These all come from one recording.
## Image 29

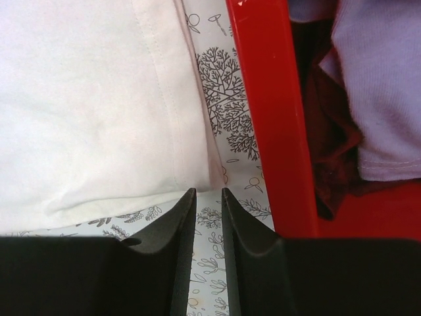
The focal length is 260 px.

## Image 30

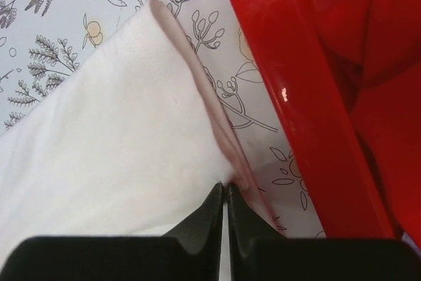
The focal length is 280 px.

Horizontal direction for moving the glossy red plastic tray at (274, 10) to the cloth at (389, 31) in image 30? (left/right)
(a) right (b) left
(a)
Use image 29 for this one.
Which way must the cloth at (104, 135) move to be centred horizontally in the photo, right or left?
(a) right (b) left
(a)
